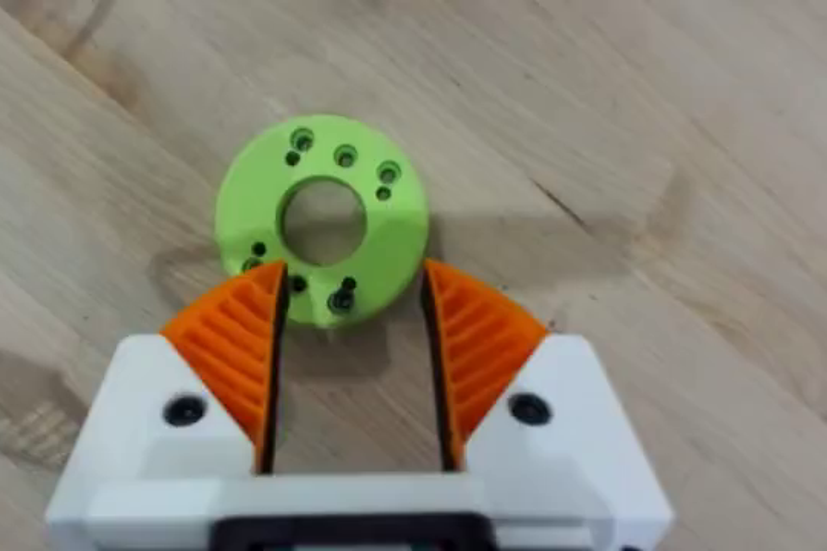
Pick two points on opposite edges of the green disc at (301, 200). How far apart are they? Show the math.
Real size ≈ 8.8 cm
Endpoints: (240, 154), (409, 281)
Size in the image = √((409 − 240)² + (281 − 154)²) = 211 px
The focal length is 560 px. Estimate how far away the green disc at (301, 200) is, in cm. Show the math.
Distance = focal length × real size / size in the image = 560 × 8.8 / 211 = 23.4 cm
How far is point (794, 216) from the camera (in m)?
0.250
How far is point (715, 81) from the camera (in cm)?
25.0
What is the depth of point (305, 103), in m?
0.252
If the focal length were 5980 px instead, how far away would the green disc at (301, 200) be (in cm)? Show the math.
Distance = focal length × real size / size in the image = 5980 × 8.8 / 211 = 249.4 cm
